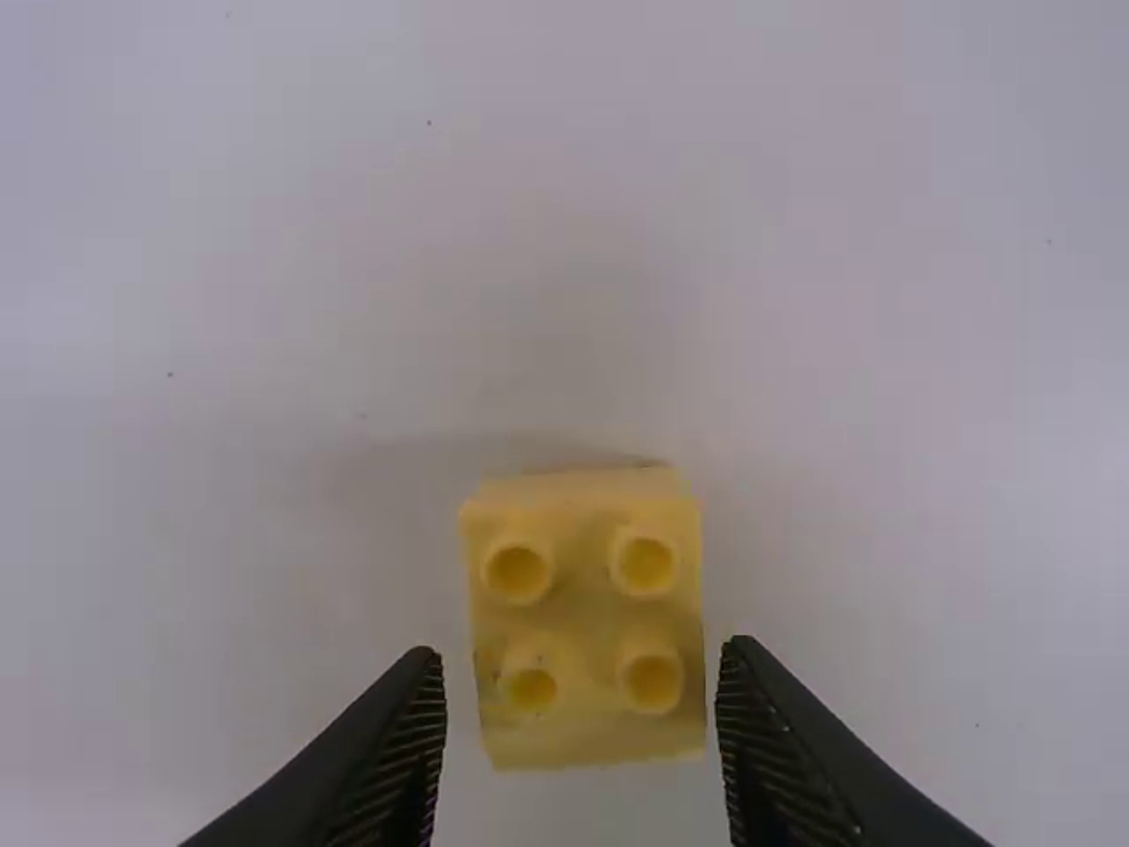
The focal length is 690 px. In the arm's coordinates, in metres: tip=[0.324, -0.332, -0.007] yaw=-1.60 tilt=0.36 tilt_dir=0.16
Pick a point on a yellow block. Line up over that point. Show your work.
Yellow block: at (586, 618)
Going straight down, the gripper lands at: (583, 680)
Error right in the image ~ 0.001 m
Error up in the image ~ 0.011 m
Image right, in the arm's axes = (cos(yaw), sin(yaw)) = (cos(-1.60), sin(-1.60)) = (-0.029, -1.000)
Image up, in the arm's axes = (-sin(yaw), cos(yaw)) = (1.000, -0.029)
Move = error right * image right + error up * image up = 0.001 * (-0.029, -1.000) + 0.011 * (1.000, -0.029) = (0.011, -0.001) m
Goal = tip + move = (0.324, -0.332) + (0.011, -0.001) = (0.335, -0.333) m
Length of the move = sqrt(0.011**2 + (-0.001)**2) = 0.011 m
Already lined up (within 0.02 m)? 0.011 < 0.02, so yes
